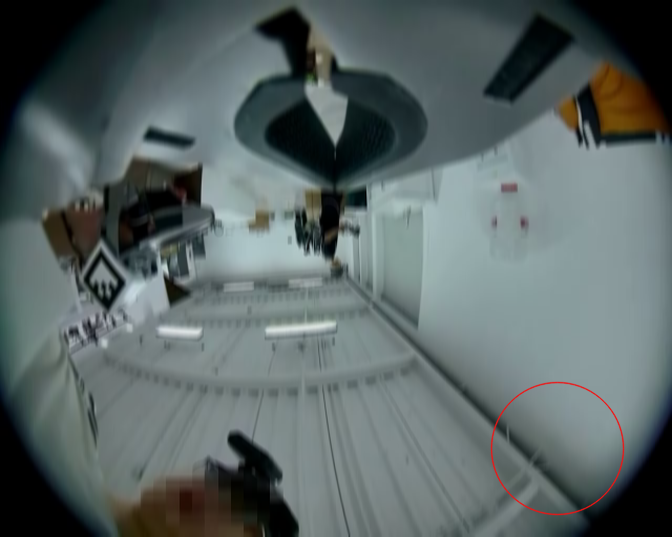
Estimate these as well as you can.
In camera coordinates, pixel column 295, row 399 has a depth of 1.55 m.
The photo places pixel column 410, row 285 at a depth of 2.62 m.
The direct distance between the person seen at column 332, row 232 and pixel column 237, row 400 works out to 2.60 m.
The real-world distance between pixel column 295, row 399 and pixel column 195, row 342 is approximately 2.66 m.
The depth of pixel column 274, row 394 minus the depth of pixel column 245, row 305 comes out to -2.84 m.
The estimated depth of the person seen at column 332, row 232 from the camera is 2.27 m.
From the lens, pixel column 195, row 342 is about 2.52 m away.
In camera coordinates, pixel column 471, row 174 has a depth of 1.07 m.
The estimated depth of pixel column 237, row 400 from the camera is 1.44 m.
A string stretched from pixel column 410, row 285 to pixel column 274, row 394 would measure 2.63 m.
